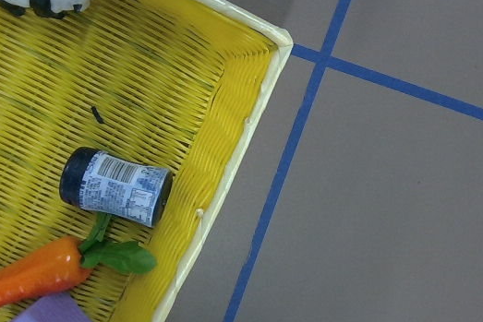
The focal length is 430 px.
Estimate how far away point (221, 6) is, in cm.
29.2
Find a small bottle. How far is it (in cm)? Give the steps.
Pixel: (116, 186)
Edges: (107, 213), (122, 160)
Size in the image = sqrt((122 - 107)^2 + (213 - 160)^2) = 55 px
Physical size: about 4.3 cm
Depth = focal length * physical size / size in the image = 430 * 4.3 / 55 = 33.6 cm
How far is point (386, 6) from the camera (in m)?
0.371
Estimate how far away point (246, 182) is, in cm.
39.0
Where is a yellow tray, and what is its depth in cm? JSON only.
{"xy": [246, 127], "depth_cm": 30.8}
